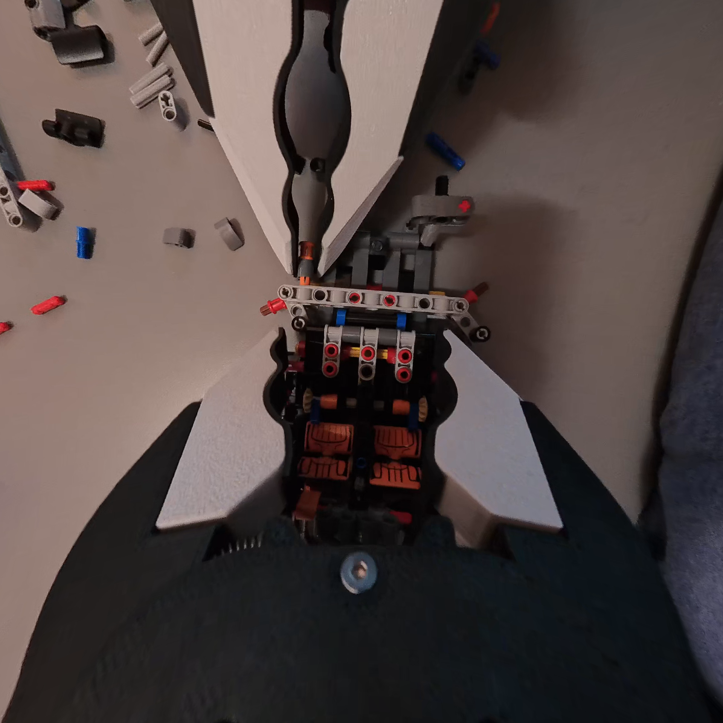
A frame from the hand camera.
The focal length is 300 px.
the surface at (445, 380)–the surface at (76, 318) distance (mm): 196
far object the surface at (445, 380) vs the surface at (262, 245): surface at (262, 245)
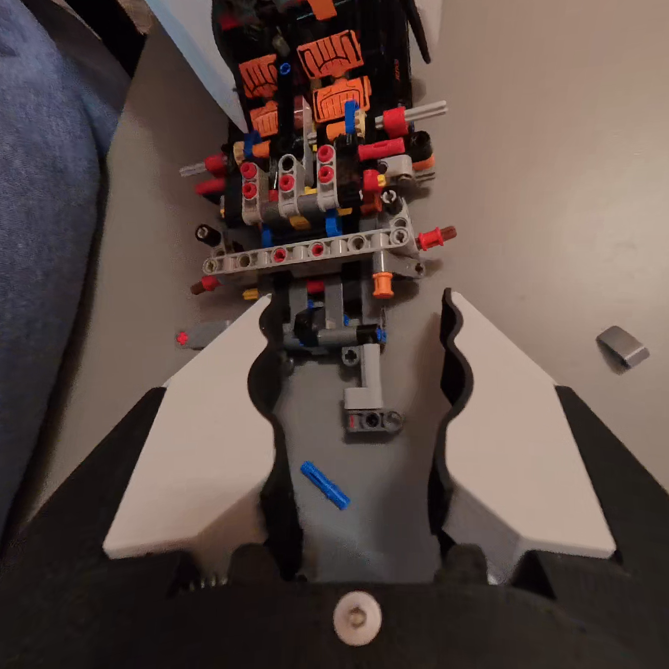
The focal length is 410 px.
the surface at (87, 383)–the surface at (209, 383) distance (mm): 159
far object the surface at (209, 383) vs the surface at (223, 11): surface at (223, 11)
